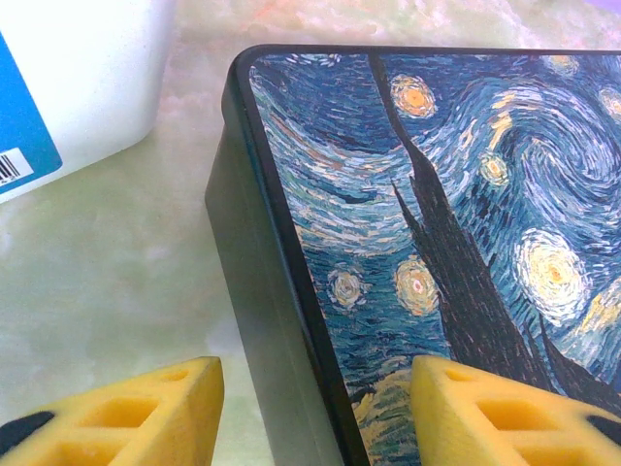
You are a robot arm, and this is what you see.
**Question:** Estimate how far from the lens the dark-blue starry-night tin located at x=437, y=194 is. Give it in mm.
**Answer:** It's about 118 millimeters away.

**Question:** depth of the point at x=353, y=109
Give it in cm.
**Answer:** I'd say 11.8 centimeters.

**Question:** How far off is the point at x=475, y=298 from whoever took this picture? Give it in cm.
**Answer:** About 10.9 centimeters.

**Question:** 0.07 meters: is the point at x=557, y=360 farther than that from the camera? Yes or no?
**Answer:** Yes.

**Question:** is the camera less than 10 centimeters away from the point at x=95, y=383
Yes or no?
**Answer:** No.

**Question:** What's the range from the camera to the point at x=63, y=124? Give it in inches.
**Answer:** Roughly 4.9 inches.

